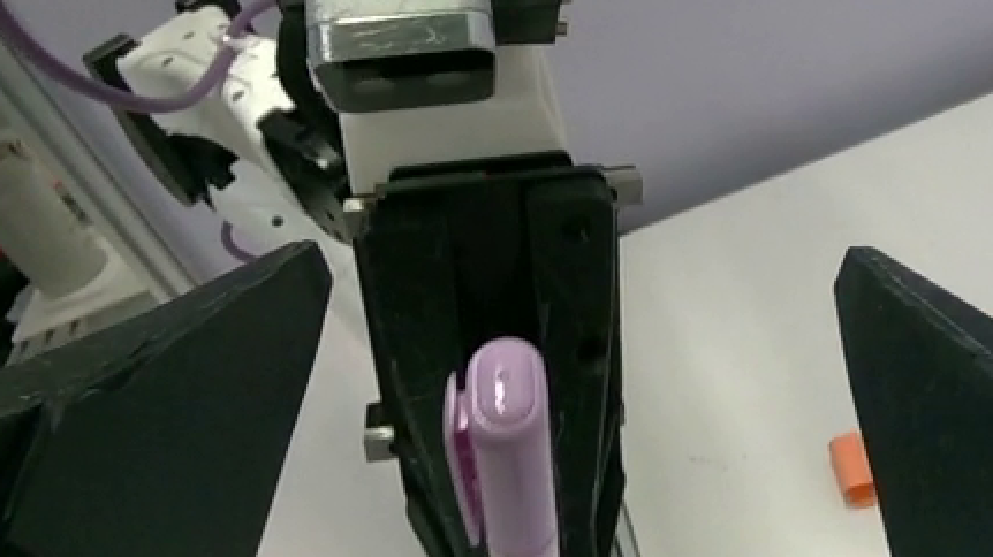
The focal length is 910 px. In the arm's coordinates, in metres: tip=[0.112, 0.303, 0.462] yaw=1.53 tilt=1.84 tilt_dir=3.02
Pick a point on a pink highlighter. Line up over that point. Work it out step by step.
Pink highlighter: at (496, 420)
Where the gripper would land: below the image
Offset right in the image ≈ -0.020 m
Offset up in the image ≈ -0.013 m (measured parallel to the ground, though from here the point appears above the landing spot)
Image right, in the arm's axes = (cos(yaw), sin(yaw)) = (cos(1.53), sin(1.53)) = (0.041, 0.999)
Image up, in the arm's axes = (-sin(yaw), cos(yaw)) = (-0.999, 0.041)
Move = offset right × image right + offset up × image up = -0.020 × (0.041, 0.999) + (-0.013) × (-0.999, 0.041) = (0.012, -0.021) m
New position = tip + move = (0.112, 0.303) + (0.012, -0.021) = (0.124, 0.282) m
Distance to move = √(0.012² + (-0.021)²) = 0.024 m
Lined up before the move (within 0.02 m)? 0.024 ≥ 0.02, so no
